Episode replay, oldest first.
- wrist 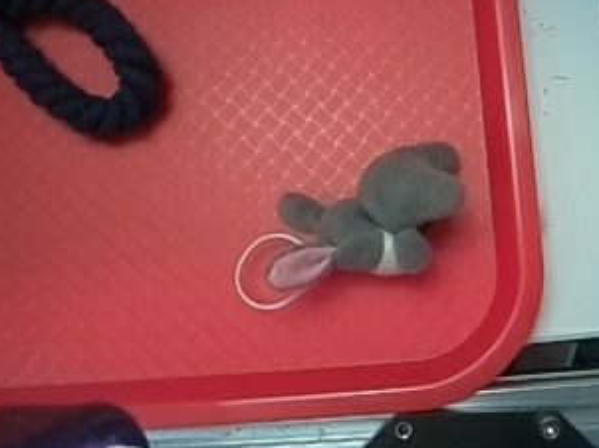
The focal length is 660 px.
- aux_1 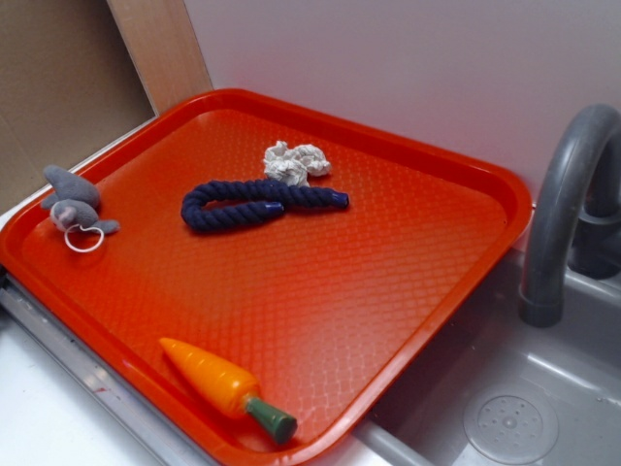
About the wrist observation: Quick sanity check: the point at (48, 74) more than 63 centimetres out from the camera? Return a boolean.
False

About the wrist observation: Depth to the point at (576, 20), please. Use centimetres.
30.1 centimetres.

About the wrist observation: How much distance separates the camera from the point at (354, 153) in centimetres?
31.1 centimetres.

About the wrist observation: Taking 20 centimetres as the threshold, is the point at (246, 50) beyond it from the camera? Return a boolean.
True

